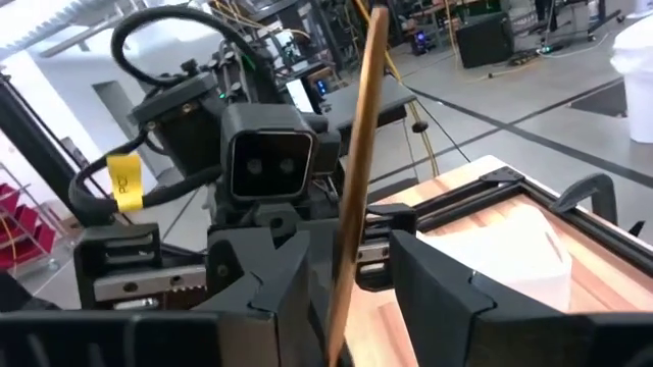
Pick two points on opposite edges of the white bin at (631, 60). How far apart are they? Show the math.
Physical span ~ 61.6 cm
Opposite edges: (632, 25), (632, 139)
Span in pixels = 139 - 25 = 114 px
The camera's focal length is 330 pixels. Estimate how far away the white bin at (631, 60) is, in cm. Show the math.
Depth = focal length * physical span / span in pixels = 330 * 61.6 / 114 = 178.3 cm
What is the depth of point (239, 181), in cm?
18.8
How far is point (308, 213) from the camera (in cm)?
20.4
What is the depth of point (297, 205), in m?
0.204
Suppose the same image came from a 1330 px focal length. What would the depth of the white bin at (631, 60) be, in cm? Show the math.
Depth = focal length * physical span / span in pixels = 1330 * 61.6 / 114 = 718.7 cm
